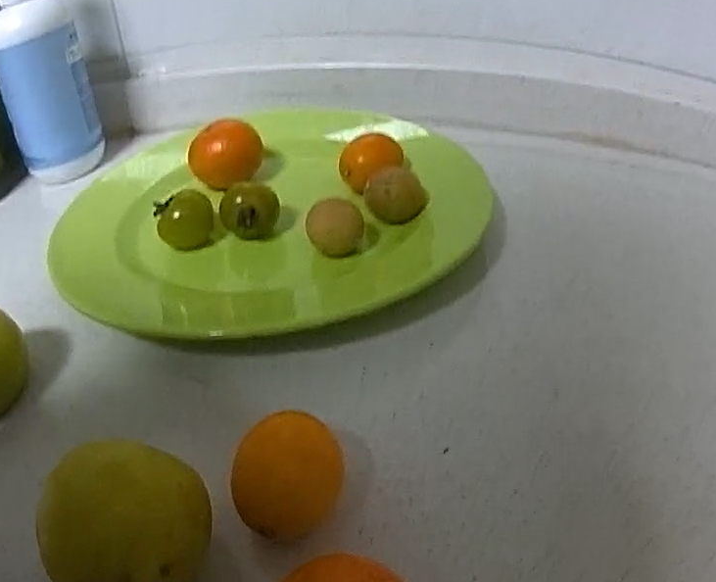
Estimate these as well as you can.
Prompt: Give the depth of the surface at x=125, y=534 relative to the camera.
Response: 127 mm.

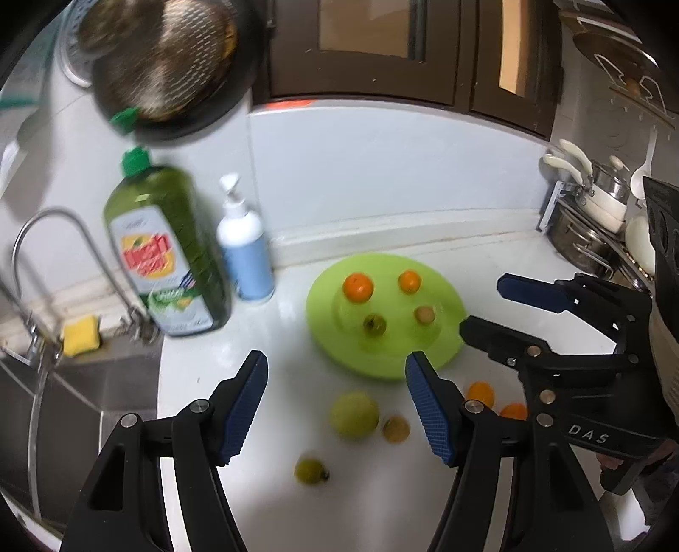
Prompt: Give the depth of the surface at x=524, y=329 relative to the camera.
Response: 335 mm.

